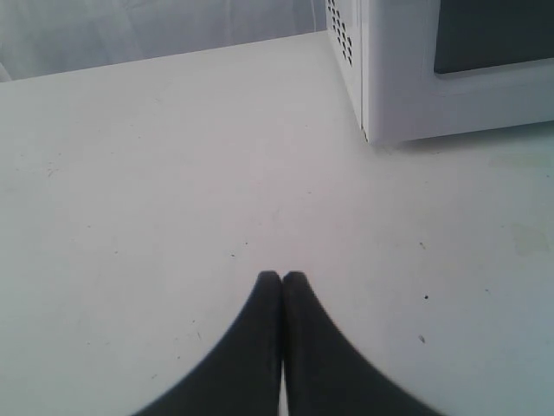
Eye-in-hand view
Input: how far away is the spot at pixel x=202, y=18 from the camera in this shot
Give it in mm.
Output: Its depth is about 806 millimetres.
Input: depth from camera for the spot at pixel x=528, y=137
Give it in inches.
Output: The camera is 17.1 inches from the spot at pixel x=528, y=137.
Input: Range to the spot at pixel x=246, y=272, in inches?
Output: It's about 13.3 inches away.
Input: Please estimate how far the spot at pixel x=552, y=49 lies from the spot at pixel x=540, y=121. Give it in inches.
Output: It comes to 2.8 inches.
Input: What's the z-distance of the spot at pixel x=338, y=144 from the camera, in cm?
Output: About 47.0 centimetres from the camera.
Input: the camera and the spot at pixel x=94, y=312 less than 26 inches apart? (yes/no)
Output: yes
